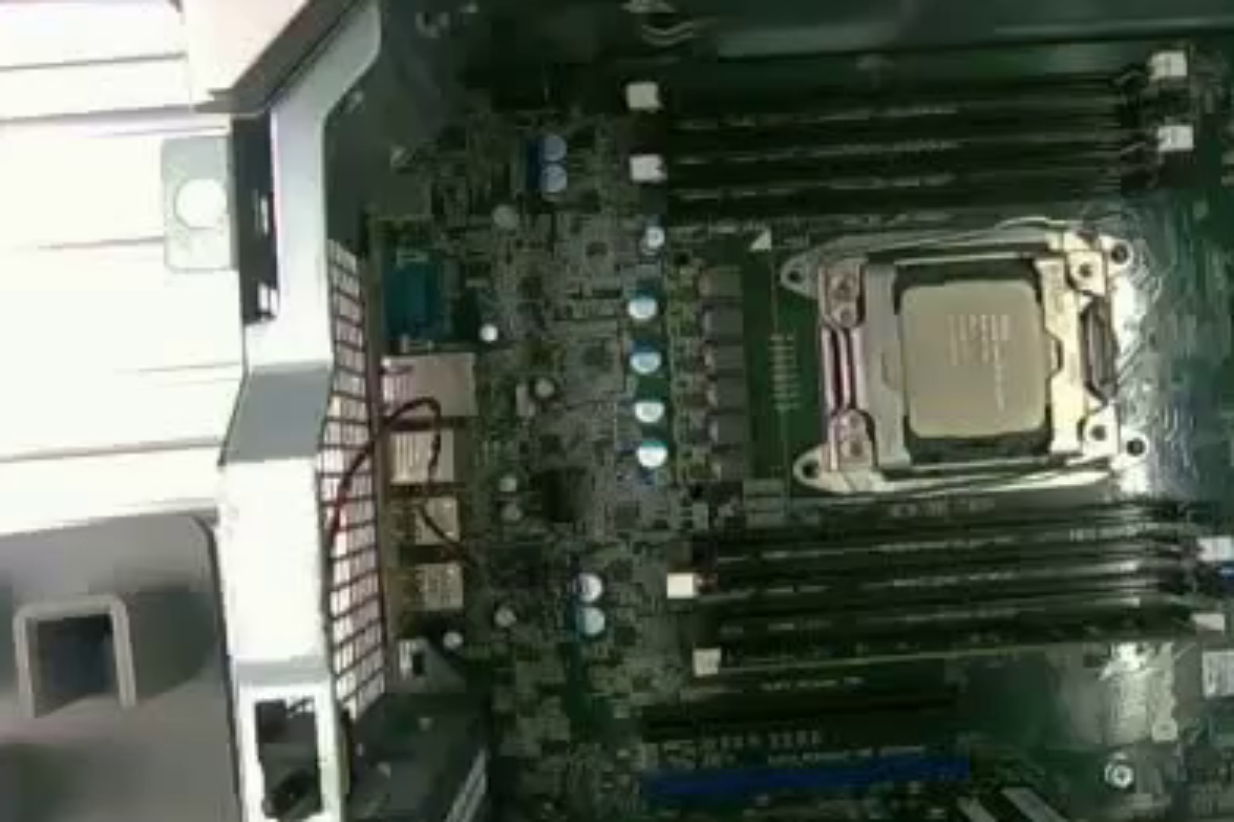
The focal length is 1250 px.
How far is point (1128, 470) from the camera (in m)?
0.360
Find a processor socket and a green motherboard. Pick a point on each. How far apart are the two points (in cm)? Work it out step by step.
Processor socket: pixel (964, 341), depth ~ 35.3 cm
Green motherboard: pixel (1112, 618), depth ~ 35.7 cm
Offset across the image ~ 9.0 cm
Depth offset = 35.7 - 35.3 = 0.4 cm
Distance = sqrt(offset across the image**2 + depth offset**2) = sqrt(9.0**2 + 0.4**2) = 9.0 cm
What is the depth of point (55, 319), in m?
0.372
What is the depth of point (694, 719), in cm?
35.3
